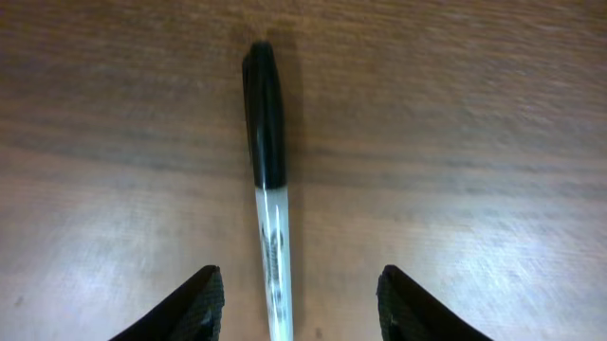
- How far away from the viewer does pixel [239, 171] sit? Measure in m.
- 0.123 m
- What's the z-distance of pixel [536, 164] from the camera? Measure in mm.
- 124 mm
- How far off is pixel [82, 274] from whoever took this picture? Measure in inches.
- 5.4 in
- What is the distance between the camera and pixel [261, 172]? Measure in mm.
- 110 mm
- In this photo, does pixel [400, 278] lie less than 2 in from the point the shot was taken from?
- nope
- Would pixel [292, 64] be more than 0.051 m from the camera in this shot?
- yep
